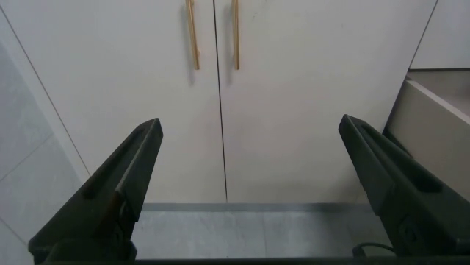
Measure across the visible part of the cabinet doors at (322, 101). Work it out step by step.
Actual size ≈ 40.1 cm
Endpoints: (222, 101), (393, 101)
Size in pixels = 393 - 222 = 171 px
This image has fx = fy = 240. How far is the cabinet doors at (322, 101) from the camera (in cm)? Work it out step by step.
Depth = focal length * actual size / size in pixels = 240 * 40.1 / 171 = 56.3 cm
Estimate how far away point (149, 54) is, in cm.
48.4
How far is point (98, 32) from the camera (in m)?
0.457
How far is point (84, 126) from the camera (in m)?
0.585
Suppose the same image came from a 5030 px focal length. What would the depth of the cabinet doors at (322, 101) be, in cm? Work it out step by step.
Depth = focal length * actual size / size in pixels = 5030 * 40.1 / 171 = 1179.5 cm
